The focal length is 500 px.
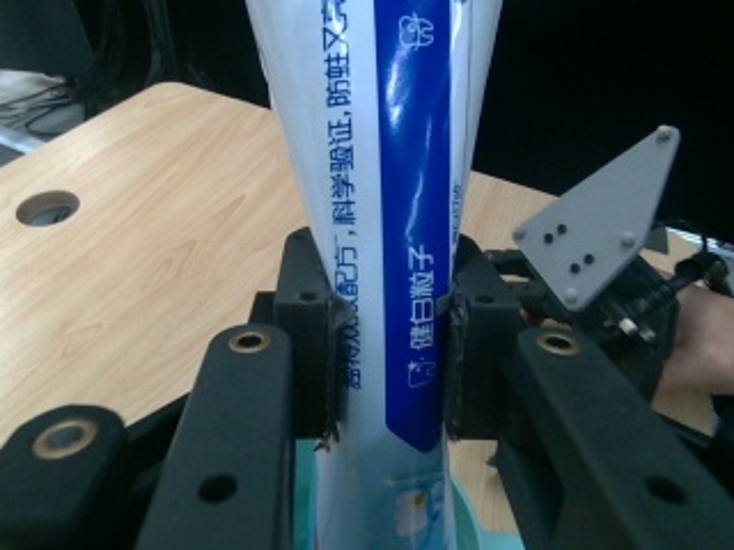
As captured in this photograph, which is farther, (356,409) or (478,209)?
(478,209)

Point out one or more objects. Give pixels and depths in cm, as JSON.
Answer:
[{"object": "tube", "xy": [386, 173], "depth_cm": 7.9}]

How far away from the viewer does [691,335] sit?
0.265m

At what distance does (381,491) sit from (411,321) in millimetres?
32

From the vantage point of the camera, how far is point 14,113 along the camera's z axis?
5.468ft

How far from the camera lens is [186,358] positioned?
0.316 meters

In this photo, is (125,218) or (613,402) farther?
(125,218)

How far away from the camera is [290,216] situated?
42.9 cm

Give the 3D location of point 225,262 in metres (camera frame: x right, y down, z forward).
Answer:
(-0.110, -0.010, 0.382)

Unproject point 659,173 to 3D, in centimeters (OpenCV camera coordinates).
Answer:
(12.4, -4.3, 21.6)

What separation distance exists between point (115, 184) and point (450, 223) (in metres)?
0.435

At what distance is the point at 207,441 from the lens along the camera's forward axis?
5.5 cm

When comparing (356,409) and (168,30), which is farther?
(168,30)

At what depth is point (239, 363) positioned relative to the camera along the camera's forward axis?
0.069m

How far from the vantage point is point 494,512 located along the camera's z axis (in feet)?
0.878

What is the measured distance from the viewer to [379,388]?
86 mm

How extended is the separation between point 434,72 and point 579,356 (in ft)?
0.156

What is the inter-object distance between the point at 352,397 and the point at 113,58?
5.850 ft
